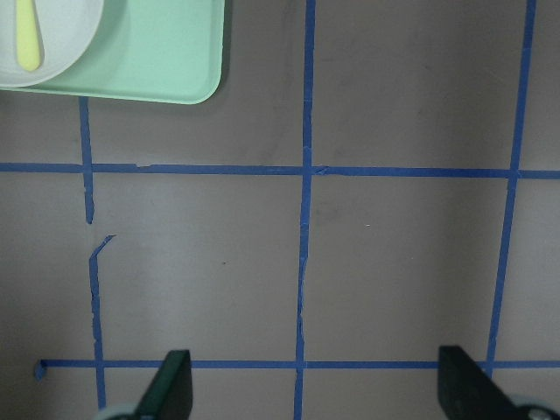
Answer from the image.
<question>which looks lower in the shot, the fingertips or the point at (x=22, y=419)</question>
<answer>The point at (x=22, y=419)</answer>
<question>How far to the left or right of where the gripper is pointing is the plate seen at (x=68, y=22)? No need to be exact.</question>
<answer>23 cm to the left</answer>
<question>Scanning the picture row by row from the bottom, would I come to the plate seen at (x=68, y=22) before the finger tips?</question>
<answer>No</answer>
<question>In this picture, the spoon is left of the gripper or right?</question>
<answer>Left</answer>
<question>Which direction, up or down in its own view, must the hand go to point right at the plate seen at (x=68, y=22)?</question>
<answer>Up</answer>
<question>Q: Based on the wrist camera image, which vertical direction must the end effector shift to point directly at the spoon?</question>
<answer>Up</answer>
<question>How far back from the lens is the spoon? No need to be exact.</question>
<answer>42 cm</answer>
